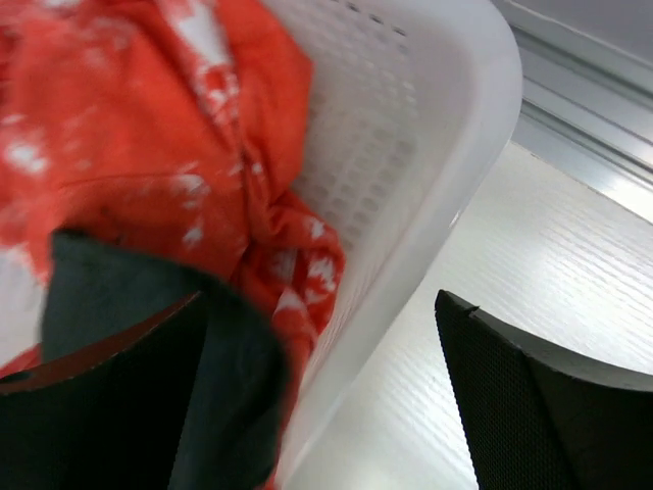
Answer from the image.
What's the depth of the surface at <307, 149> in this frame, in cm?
25.8
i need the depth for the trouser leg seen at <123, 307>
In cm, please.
19.1
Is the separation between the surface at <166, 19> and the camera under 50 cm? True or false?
True.
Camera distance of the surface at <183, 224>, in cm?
22.5
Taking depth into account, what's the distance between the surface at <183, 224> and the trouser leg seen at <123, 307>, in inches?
2.2
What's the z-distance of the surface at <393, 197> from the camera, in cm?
24.2
